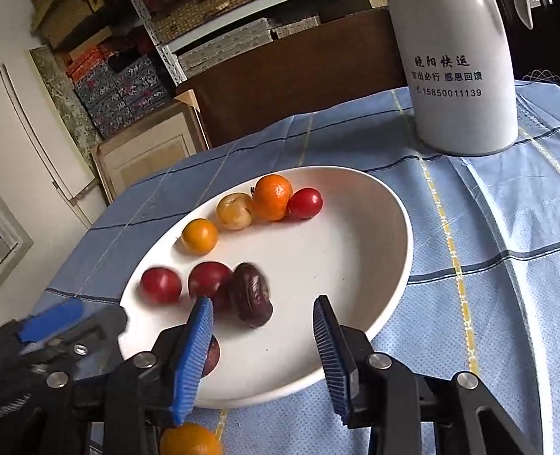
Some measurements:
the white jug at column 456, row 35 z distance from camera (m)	0.210
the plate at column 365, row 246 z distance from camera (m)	0.231
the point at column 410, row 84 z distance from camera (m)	0.304
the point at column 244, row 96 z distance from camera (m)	1.081
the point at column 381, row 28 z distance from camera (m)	0.840
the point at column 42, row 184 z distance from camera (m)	1.064
